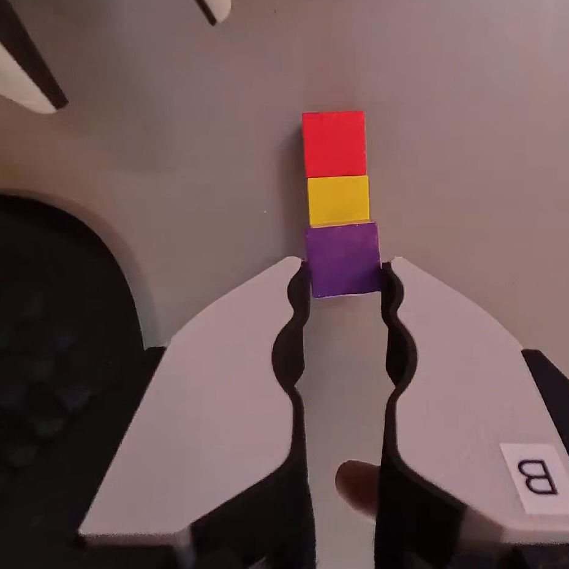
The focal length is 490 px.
**Can you tell how far pixel (x=474, y=284) is from the camera?
A. 119 millimetres
B. 183 millimetres**
B.

**which is deeper pixel (x=451, y=217) or pixel (x=94, y=499)
A. pixel (x=451, y=217)
B. pixel (x=94, y=499)**
A.

**Estimate the camera's range to pixel (x=356, y=378).
A. 109 millimetres
B. 196 millimetres**
B.

**How far does pixel (x=6, y=535) lie from the point of view of this shot?
A. 67 millimetres
B. 15 millimetres
C. 32 millimetres**
A.

**Need depth of pixel (x=256, y=377) from the camera.
A. 89 millimetres
B. 343 millimetres
C. 175 millimetres**
A.

